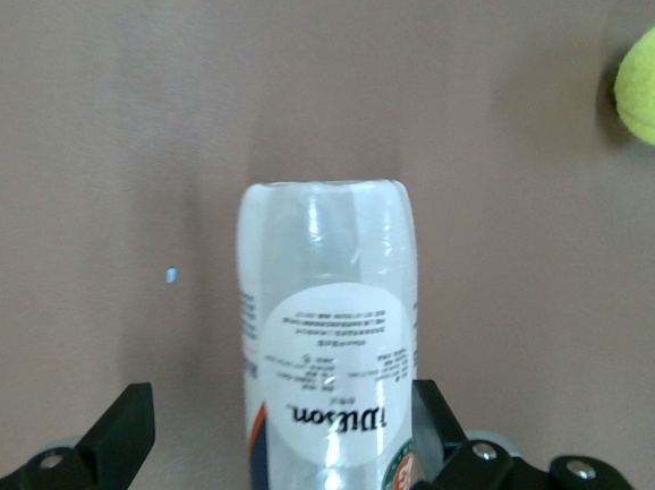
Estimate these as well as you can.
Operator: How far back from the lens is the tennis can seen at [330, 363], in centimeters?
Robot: approximately 16.4 centimetres
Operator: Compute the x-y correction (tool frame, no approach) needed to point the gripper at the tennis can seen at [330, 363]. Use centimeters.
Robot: right: 1.8 centimetres, up: 0.9 centimetres
